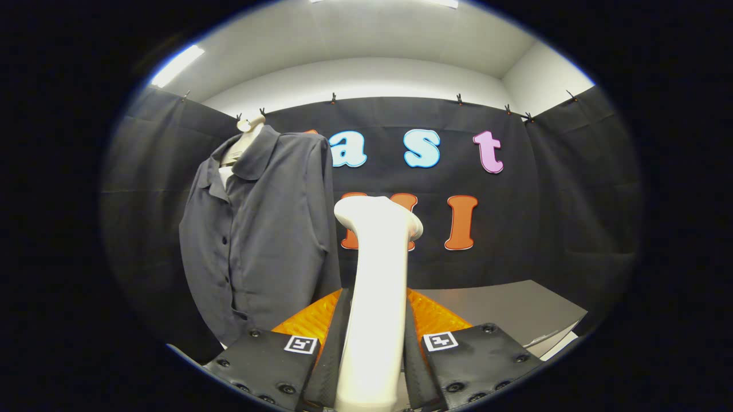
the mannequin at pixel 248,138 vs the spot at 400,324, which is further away mannequin at pixel 248,138
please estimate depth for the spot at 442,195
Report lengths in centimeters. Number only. 90.6
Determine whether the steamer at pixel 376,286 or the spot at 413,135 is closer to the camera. steamer at pixel 376,286
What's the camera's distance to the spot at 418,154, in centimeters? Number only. 91.6
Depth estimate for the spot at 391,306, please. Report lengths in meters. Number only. 0.097
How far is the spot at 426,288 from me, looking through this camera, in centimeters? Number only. 90.9
